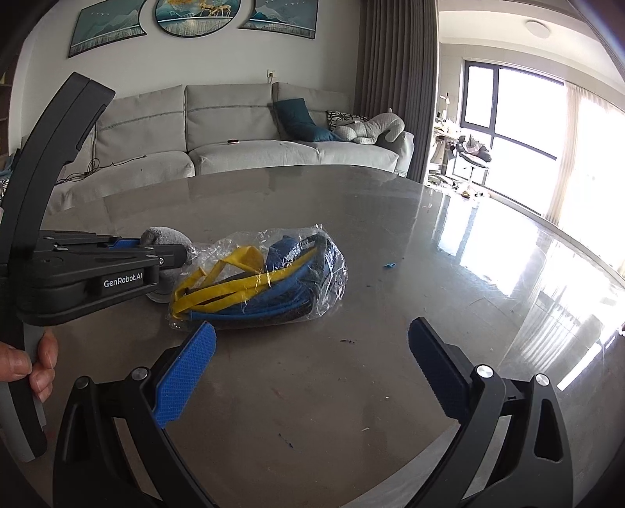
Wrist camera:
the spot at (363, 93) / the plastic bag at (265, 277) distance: 2.69 m
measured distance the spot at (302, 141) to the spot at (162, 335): 1.65 m
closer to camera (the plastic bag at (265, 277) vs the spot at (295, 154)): the plastic bag at (265, 277)
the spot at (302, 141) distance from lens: 1.54 m
